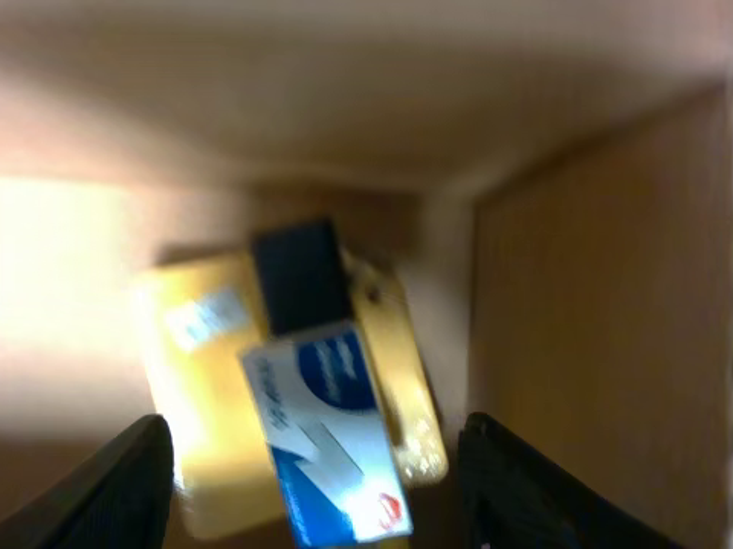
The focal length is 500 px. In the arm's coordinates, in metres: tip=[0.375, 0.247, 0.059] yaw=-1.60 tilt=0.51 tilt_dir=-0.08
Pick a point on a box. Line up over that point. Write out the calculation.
Box: at (310, 380)
Going straight down, the gripper lands at: (308, 427)
Offset right in the picture ~ 0.000 m
Offset up in the picture ~ 0.011 m
Picture right, in the arm's axes = (cos(yaw), sin(yaw)) = (cos(-1.60), sin(-1.60)) = (-0.029, -1.000)
Picture up, in the arm's axes = (-sin(yaw), cos(yaw)) = (1.000, -0.029)
Move = offset right * picture right + offset up * picture up = 0.000 * (-0.029, -1.000) + 0.011 * (1.000, -0.029) = (0.011, 0.000) m
New position = tip + move = (0.375, 0.247) + (0.011, 0.000) = (0.386, 0.247) m
Distance to move = sqrt(0.011**2 + 0.000**2) = 0.011 m
Lined up to begin with (within 0.02 m)? 0.011 < 0.02, so yes
